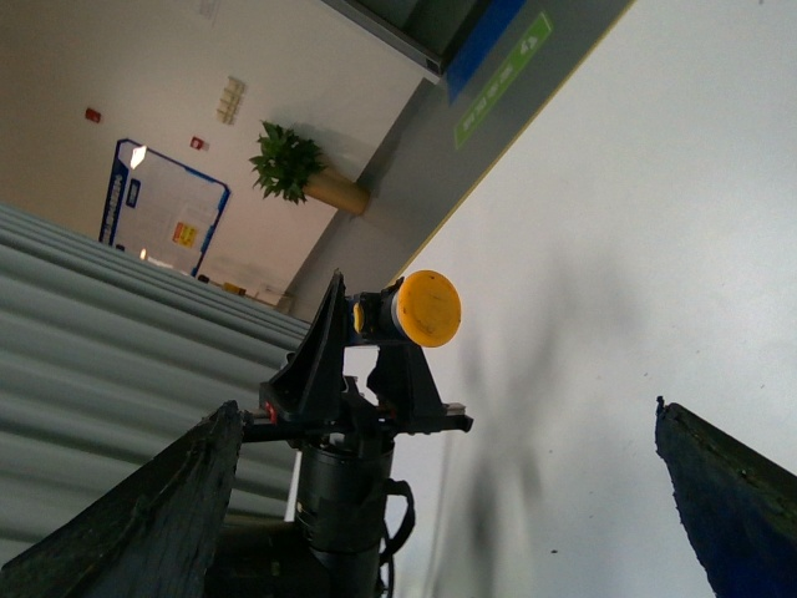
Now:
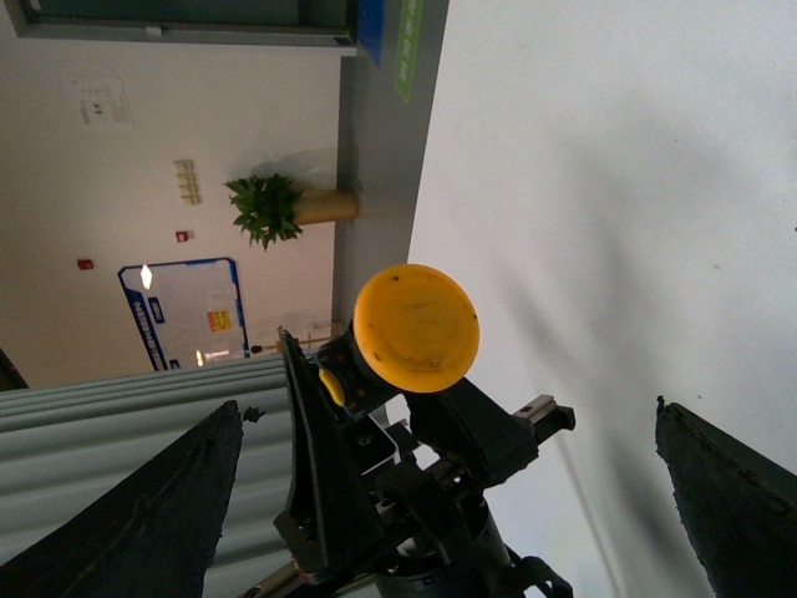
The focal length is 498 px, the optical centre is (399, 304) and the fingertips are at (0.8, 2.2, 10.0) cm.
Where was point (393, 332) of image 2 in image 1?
[418, 302]
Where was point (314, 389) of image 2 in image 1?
[341, 314]
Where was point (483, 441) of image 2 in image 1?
[417, 400]
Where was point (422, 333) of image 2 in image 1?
[431, 312]
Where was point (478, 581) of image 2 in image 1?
[368, 480]
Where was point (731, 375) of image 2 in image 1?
[574, 445]
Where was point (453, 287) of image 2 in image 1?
[457, 299]
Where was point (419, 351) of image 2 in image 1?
[425, 320]
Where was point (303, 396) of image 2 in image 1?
[333, 313]
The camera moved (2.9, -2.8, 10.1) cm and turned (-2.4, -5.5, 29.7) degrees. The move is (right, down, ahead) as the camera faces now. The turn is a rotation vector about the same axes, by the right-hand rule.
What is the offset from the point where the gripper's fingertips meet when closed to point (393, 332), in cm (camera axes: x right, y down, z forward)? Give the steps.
Same point in image 1: (418, 302)
Lens distortion: small
With the camera's turn undone = (418, 302) rotated by (2.4, 5.5, -29.7) degrees = (455, 260)
Disparity in y = 260 − 332 = -72 px
Pixels from centre = 260 − 304 = -44 px
Depth = (focal length × move down − pixels from centre × move ahead) ÷ disparity = (498 × (-2.8) − (-44) × 10.1) ÷ (-72) = (-1394.4 − (-444.4)) ÷ (-72) = -950 ÷ (-72) = 13.2 cm
Right of the camera = (x − centre x) × depth ÷ focal length = (393 − 399) × 13.2 ÷ 498 = -0.2 cm
Down from the camera = (y − centre y) × depth ÷ focal length = (332 − 304) × 13.2 ÷ 498 = 0.7 cm
From the fingertips = (right, down, depth) − fingertips = (-0.2, 0.7, 13.2) − (0.8, 2.2, 10.0) = (-1.0, -1.5, 3.2) cm
Is that point where the fingertips would close? no
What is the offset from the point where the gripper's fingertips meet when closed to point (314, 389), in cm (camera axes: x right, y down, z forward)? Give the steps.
Same point in image 1: (341, 314)
Lens distortion: small
With the camera's turn undone = (341, 314) rotated by (2.4, 5.5, -29.7) degrees = (394, 309)
Disparity in x = 394 − 314 = 80 px
Pixels from centre = 394 − 399 = -5 px
Depth = (focal length × move right − pixels from centre × move ahead) ÷ disparity = (498 × 2.9 − (-5) × 10.1) ÷ 80 = (1444.2 − (-50.5)) ÷ 80 = 1494.7 ÷ 80 = 18.7 cm
Right of the camera = (x − centre x) × depth ÷ focal length = (314 − 399) × 18.7 ÷ 498 = -3.2 cm
Down from the camera = (y − centre y) × depth ÷ focal length = (389 − 304) × 18.7 ÷ 498 = 3.2 cm
From the fingertips = (right, down, depth) − fingertips = (-3.2, 3.2, 18.7) − (0.8, 2.2, 10.0) = (-4.0, 1.0, 8.7) cm
Is that point where the fingertips would close? no
